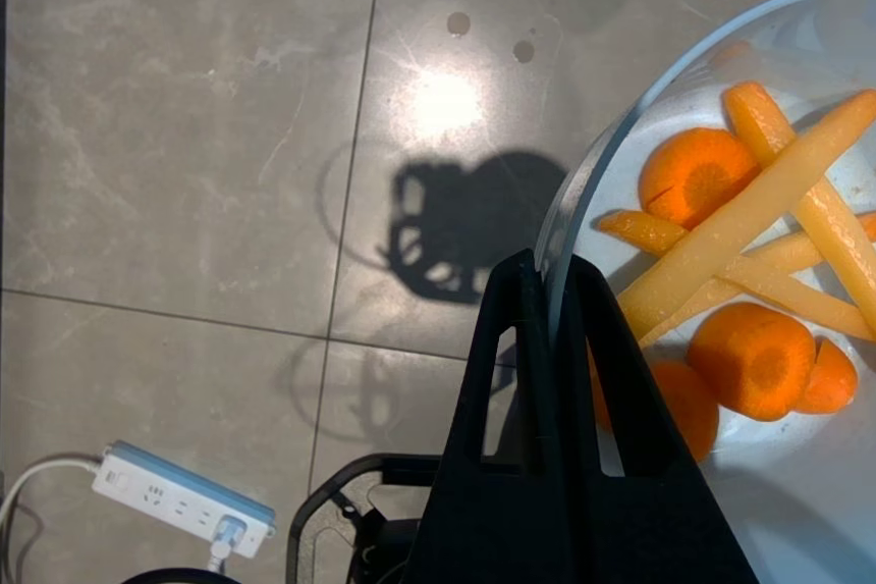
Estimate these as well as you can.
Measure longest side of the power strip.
around 214mm

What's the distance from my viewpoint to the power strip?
Somewhere near 777mm.

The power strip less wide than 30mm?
No.

